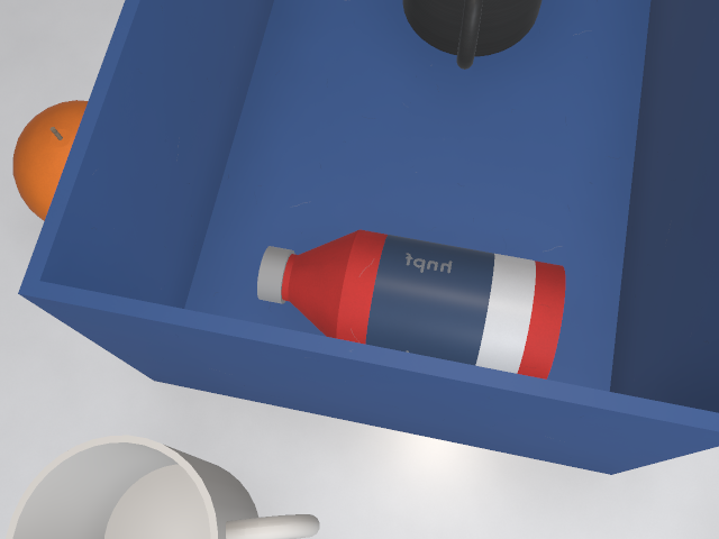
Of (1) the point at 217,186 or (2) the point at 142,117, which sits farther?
(1) the point at 217,186

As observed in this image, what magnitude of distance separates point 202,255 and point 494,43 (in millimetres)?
227

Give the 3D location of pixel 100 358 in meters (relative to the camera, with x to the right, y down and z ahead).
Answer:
(-0.151, 0.052, 0.447)

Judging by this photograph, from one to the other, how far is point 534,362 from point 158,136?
0.700ft

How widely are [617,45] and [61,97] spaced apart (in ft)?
1.199

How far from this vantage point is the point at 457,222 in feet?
1.517

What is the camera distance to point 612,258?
0.451 meters

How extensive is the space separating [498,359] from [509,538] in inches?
3.95

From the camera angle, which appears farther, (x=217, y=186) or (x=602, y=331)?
(x=217, y=186)

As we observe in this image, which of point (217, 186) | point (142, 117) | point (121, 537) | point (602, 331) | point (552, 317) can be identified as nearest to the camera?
point (142, 117)

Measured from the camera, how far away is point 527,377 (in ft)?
0.863

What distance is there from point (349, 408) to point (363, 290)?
0.193 ft

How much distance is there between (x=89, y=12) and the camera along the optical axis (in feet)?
1.728

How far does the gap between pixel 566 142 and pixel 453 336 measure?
16.9 cm

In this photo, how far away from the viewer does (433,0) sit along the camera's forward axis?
0.462 m

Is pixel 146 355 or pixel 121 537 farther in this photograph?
pixel 121 537

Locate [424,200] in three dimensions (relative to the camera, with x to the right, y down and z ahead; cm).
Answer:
(3.9, -4.2, 46.8)

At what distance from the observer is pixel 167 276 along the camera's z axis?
41.4 centimetres

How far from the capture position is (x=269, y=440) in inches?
16.83

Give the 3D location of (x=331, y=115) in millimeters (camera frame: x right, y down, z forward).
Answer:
(-18, -99, 490)

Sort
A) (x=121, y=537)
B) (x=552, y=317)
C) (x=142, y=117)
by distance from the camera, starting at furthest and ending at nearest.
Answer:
1. (x=121, y=537)
2. (x=552, y=317)
3. (x=142, y=117)

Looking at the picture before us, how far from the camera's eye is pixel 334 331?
0.395m

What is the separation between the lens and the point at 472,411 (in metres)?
0.317
